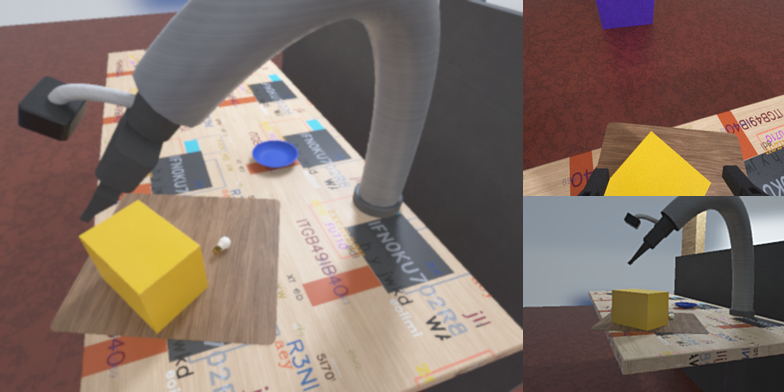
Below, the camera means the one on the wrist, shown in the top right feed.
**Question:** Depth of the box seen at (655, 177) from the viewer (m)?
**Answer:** 0.16 metres

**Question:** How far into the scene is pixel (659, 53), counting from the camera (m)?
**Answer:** 1.31 metres

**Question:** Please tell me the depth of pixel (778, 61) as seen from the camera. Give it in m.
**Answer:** 1.42 metres

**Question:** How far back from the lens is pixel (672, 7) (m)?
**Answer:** 1.75 metres

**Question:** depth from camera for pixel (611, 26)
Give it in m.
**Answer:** 1.40 metres

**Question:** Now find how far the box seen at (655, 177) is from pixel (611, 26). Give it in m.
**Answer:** 1.57 metres

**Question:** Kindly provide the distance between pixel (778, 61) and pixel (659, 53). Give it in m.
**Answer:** 1.25 metres

